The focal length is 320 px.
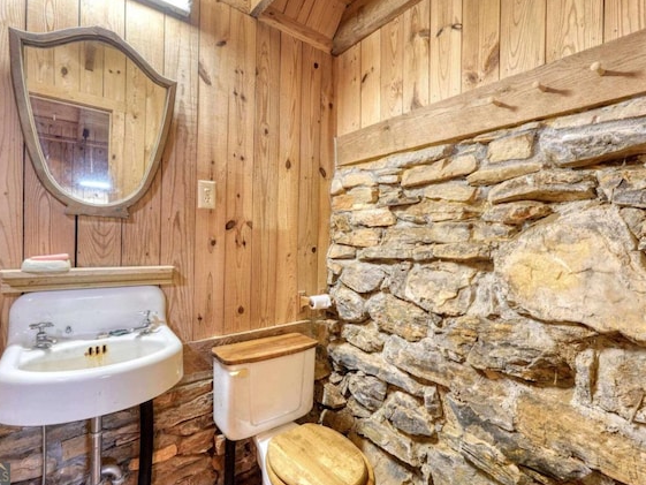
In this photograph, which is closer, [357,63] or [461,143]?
[461,143]

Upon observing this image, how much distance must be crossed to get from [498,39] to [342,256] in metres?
1.04

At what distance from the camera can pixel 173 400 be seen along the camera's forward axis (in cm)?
127

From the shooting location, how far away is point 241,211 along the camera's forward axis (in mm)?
1432

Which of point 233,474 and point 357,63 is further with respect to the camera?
point 357,63

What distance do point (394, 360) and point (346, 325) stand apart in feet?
1.06

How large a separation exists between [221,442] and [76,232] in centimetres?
104

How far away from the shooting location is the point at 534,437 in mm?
986

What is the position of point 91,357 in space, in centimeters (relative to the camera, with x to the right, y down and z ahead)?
(-77, 38, 102)

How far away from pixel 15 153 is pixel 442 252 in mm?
1476

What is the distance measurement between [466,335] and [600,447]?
0.40 metres

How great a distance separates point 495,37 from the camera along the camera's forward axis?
1120 millimetres

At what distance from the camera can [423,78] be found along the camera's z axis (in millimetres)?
1322

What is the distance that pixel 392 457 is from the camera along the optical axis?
138 centimetres

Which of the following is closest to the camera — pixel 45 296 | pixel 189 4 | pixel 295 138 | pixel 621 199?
pixel 621 199

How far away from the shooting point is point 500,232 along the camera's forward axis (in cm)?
107

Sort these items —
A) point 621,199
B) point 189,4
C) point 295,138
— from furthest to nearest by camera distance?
1. point 295,138
2. point 189,4
3. point 621,199

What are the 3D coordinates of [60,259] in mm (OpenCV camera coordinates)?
(-852, 56, 990)

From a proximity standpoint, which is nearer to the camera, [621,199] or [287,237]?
[621,199]

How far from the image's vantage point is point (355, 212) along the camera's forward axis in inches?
62.0

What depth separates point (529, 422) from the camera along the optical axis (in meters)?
1.00

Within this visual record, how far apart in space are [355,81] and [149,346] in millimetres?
1498

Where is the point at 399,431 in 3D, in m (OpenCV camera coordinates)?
(0.31, 0.78, 1.36)
